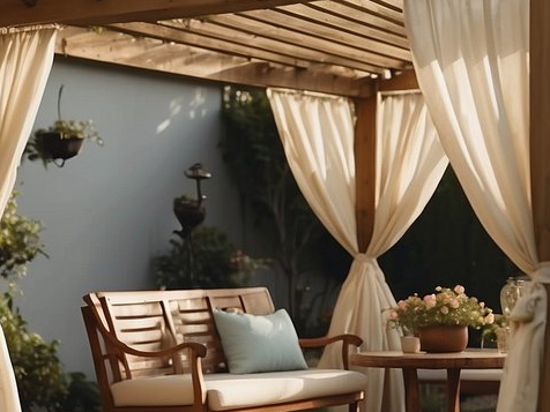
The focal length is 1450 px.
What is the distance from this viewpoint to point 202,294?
8334 mm

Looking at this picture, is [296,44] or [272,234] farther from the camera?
[272,234]

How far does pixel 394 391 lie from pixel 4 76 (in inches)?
135

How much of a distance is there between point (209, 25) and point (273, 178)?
180 inches

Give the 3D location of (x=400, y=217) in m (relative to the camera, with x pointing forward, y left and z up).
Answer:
(9.25, -0.80, -0.07)

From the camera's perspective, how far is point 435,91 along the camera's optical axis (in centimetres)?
588

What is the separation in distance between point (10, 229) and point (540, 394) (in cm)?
456

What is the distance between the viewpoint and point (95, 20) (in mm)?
6789

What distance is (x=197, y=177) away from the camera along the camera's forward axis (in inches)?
422

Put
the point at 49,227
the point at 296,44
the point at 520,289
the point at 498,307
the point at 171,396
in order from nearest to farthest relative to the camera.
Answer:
1. the point at 520,289
2. the point at 171,396
3. the point at 296,44
4. the point at 49,227
5. the point at 498,307

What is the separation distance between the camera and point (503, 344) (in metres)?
7.74

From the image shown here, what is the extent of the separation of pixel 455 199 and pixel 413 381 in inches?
210

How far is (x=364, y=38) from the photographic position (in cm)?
832

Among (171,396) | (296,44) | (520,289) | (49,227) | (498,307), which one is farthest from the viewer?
(498,307)

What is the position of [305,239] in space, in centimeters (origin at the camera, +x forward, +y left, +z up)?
(1241, -26, -29)

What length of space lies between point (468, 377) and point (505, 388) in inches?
90.5

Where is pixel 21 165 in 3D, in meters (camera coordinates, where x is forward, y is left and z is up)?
(10.32, 1.79, 0.29)

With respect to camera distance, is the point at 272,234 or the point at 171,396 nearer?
the point at 171,396

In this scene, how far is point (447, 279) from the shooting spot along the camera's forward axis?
12.3m

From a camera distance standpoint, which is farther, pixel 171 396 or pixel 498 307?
pixel 498 307

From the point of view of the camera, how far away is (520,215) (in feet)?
18.1

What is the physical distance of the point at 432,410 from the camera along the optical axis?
32.7 feet

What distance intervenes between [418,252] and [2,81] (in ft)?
20.0
